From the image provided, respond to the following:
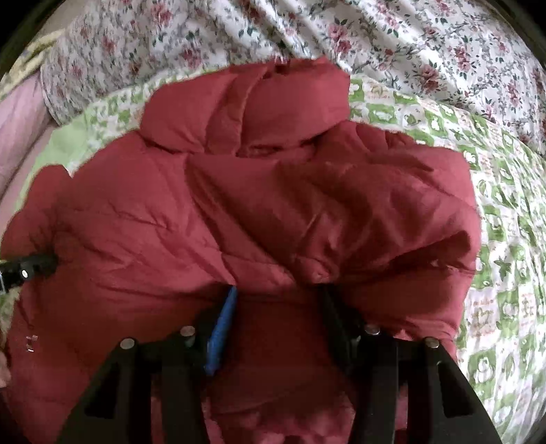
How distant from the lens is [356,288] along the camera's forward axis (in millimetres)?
103

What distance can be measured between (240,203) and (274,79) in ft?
0.49

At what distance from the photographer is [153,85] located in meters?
0.27

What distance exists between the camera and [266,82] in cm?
18.7

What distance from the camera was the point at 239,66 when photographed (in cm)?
22.3

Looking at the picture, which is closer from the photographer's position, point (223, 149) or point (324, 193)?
point (324, 193)

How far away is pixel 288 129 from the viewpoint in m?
0.18

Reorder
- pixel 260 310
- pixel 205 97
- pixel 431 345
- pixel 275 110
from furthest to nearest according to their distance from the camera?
pixel 205 97 > pixel 275 110 > pixel 260 310 > pixel 431 345

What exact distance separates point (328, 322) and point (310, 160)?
0.13 metres

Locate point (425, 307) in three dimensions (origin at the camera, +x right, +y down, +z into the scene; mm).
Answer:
(74, 40, 77)

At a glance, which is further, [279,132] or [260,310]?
[279,132]

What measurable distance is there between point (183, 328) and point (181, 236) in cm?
6.6

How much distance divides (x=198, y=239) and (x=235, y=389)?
0.293 feet

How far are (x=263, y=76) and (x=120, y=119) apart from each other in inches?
12.35

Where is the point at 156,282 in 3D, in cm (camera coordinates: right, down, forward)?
(-7.1, 3.5, 11.1)

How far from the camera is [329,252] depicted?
0.351 ft

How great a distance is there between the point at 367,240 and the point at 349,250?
11 mm

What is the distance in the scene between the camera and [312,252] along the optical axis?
0.11m

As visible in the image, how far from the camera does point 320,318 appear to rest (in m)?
0.10

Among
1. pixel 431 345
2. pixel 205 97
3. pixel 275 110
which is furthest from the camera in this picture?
pixel 205 97

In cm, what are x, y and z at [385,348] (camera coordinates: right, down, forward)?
(4.1, 4.5, 5.9)

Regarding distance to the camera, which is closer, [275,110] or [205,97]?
[275,110]

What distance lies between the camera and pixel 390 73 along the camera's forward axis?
0.23 meters
